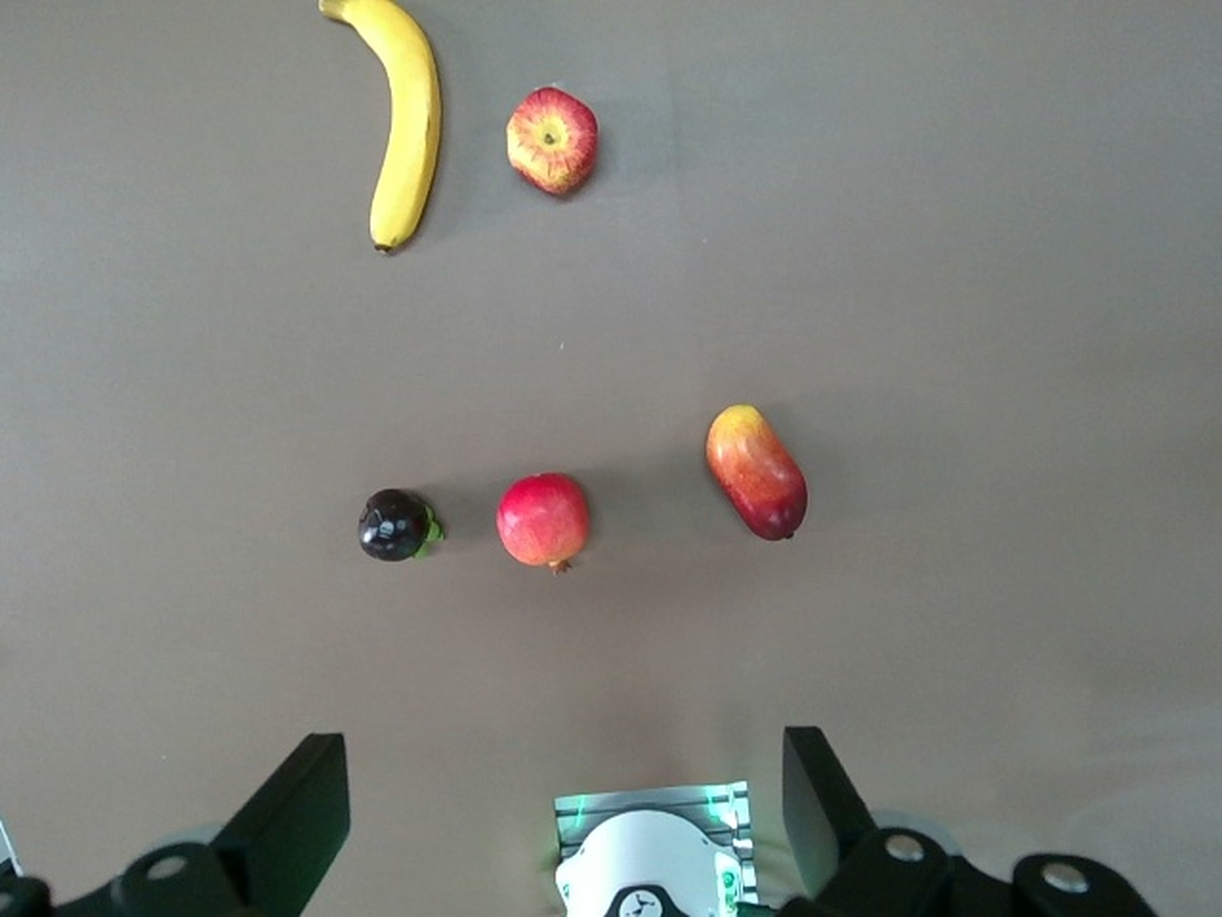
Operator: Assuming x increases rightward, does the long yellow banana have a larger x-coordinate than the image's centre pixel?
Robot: no
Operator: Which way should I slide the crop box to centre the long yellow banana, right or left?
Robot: left
